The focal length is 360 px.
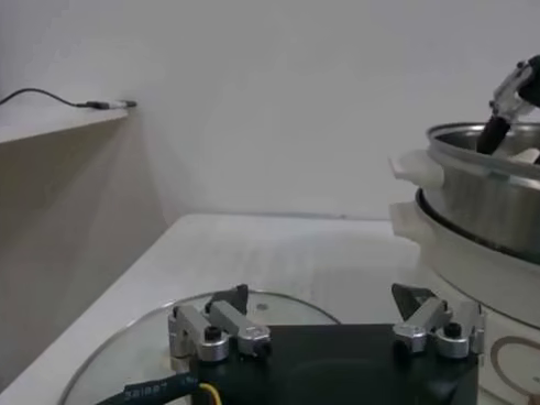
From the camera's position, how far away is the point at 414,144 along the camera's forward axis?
0.648m

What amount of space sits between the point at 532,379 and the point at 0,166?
96.4 centimetres

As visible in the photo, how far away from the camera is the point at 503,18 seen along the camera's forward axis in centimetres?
55.3

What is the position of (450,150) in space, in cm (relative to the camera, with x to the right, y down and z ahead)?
(15.7, -4.5, 30.1)

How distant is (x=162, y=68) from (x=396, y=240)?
526 mm

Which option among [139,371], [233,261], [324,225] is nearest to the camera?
[139,371]

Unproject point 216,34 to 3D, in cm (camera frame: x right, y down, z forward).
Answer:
(-9.3, -29.4, 64.5)

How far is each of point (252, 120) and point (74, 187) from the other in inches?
16.19

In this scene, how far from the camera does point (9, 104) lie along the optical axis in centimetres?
70.6

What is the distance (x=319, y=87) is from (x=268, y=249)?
30.0 cm

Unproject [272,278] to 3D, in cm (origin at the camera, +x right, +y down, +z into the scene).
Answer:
(0.4, 10.9, 51.9)

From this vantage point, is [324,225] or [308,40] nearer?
[308,40]

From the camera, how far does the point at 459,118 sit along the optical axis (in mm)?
618

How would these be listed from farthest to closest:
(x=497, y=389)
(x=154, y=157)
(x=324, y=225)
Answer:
(x=154, y=157), (x=324, y=225), (x=497, y=389)

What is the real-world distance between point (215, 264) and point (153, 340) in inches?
6.72

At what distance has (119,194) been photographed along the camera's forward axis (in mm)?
783

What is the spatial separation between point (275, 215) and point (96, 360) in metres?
0.424

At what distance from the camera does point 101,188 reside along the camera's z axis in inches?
30.91

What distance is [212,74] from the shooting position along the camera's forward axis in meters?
0.669

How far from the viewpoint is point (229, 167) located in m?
0.725

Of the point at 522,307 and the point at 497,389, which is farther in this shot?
the point at 497,389

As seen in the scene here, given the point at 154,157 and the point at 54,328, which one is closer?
the point at 154,157

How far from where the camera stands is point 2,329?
3.185ft
